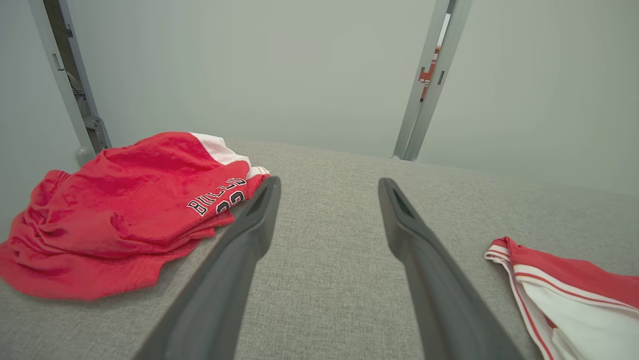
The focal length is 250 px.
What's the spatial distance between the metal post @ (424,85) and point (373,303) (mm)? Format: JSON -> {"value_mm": 613}
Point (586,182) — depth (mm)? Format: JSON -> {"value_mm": 734}
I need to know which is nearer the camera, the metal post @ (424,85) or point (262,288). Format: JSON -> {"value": "point (262,288)"}
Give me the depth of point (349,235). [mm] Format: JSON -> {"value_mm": 256}
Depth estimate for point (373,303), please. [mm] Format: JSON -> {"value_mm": 198}
